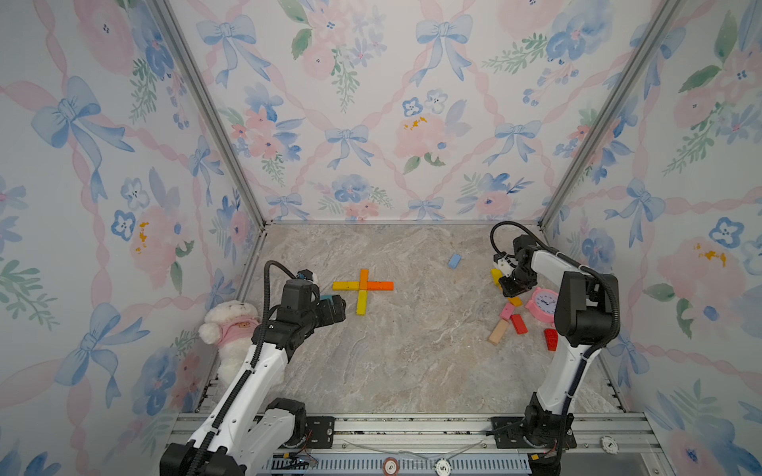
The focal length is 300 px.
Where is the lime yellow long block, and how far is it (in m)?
(362, 298), 0.997 m
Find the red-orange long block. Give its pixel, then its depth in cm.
(372, 285), 102.6 cm
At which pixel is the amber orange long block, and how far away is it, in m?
(365, 278), 1.054 m
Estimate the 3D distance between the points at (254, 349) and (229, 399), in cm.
9.3
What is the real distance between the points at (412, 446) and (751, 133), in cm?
95.5
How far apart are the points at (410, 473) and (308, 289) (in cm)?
50.3
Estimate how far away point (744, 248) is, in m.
0.56
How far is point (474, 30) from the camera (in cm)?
76.1
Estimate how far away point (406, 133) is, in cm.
96.9
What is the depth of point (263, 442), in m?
0.54
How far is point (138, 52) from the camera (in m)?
0.65
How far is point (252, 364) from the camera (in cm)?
49.5
